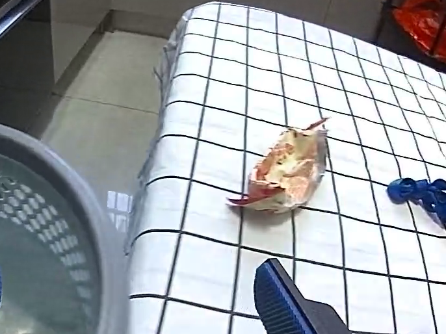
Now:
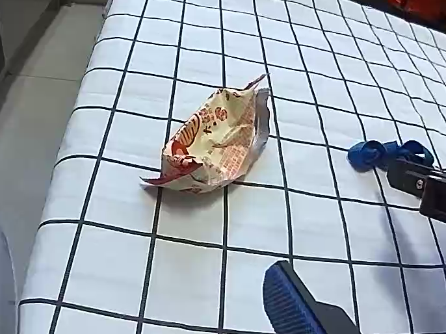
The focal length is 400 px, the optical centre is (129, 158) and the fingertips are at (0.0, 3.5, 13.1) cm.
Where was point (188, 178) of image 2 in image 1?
[270, 200]
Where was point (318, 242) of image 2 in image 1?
[364, 258]
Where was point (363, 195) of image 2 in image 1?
[399, 222]
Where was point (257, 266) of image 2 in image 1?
[318, 274]
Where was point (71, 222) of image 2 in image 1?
[172, 232]
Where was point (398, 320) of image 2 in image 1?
[425, 325]
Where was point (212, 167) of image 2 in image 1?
[286, 193]
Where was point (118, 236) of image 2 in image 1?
[211, 245]
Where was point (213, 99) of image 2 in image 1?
[284, 136]
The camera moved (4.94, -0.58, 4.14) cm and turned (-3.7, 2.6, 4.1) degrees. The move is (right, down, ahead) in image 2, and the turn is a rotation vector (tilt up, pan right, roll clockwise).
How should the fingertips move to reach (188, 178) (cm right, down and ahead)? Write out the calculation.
Match in image 1: (270, 200)
Lens distortion: too large to triangulate
Depth ~ 20.7 cm
Right of the camera = (x - centre x) * depth / focal length = (188 - 129) * 20.7 / 400 = 3.1 cm
Down from the camera = (y - centre y) * depth / focal length = (178 - 158) * 20.7 / 400 = 1.0 cm
Offset = (right, down, depth) - fingertips = (3.1, 1.0, 20.7) - (0.0, 3.5, 13.1) = (3.1, -2.5, 7.6) cm
Between the fingers? no
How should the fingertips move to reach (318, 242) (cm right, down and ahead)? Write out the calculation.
Match in image 1: (364, 258)
Lens distortion: too large to triangulate
Depth ~ 21.1 cm
Right of the camera ~ 11.0 cm
Down from the camera ~ 4.9 cm
Offset = (right, down, depth) - fingertips = (11.0, 4.9, 21.1) - (0.0, 3.5, 13.1) = (11.0, 1.4, 8.0) cm
Between the fingers? no
